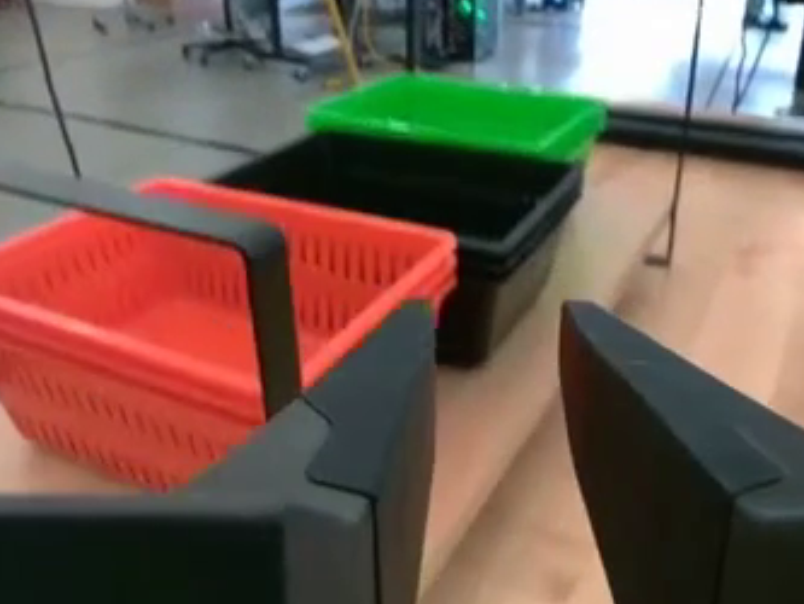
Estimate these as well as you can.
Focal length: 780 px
Prompt: Sideways move to line up with the orange basket @ column 121, row 298, please.
Response: left 5.5 in

Prompt: In the direction the gripper is pointing, how far off is the green basket @ column 438, row 109?
Response: around 16.6 in

Prompt: How far away from the viewer does the black basket @ column 498, row 199 sit?
Response: around 16.1 in

Prompt: Along the gripper's forward direction, how far do the fingertips have left to the orange basket @ column 121, row 298?
Response: around 7.9 in

